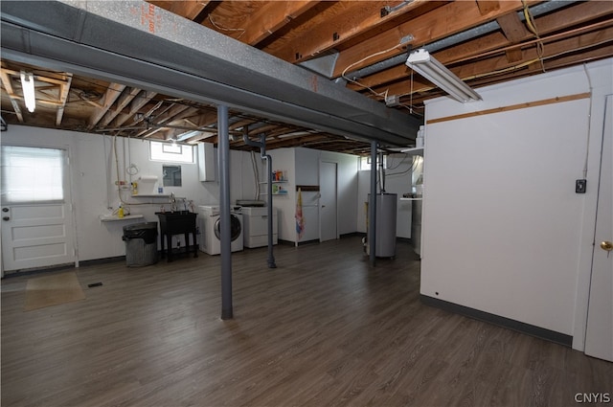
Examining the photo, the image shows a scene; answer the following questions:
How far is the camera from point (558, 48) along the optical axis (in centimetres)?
208

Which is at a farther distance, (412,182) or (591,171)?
(412,182)

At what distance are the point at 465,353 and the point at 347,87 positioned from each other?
109 inches

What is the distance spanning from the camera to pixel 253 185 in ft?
23.7

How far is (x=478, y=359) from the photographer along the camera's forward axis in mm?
2191

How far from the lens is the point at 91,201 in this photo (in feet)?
16.3

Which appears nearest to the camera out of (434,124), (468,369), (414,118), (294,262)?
(468,369)

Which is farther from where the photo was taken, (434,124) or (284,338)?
(434,124)

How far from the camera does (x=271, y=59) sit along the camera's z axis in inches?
80.1

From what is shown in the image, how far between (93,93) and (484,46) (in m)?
4.34

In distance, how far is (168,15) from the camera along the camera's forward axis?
154cm

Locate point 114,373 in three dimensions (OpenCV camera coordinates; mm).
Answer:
(-1470, 1298, 2021)

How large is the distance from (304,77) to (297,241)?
4734 mm

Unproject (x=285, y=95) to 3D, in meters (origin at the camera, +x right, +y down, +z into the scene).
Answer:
(-0.18, -0.97, 2.37)

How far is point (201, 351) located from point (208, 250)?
3.63 meters

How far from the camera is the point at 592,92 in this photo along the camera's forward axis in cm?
221

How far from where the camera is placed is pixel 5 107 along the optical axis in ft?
12.9

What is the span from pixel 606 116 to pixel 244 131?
13.8 feet

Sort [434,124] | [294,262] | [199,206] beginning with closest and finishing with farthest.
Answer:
[434,124]
[294,262]
[199,206]

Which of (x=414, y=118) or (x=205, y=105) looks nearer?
(x=205, y=105)

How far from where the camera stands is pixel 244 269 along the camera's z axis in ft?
15.2

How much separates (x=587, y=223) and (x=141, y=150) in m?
6.74

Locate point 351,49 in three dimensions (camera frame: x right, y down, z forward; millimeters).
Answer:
(407, -1379, 2361)
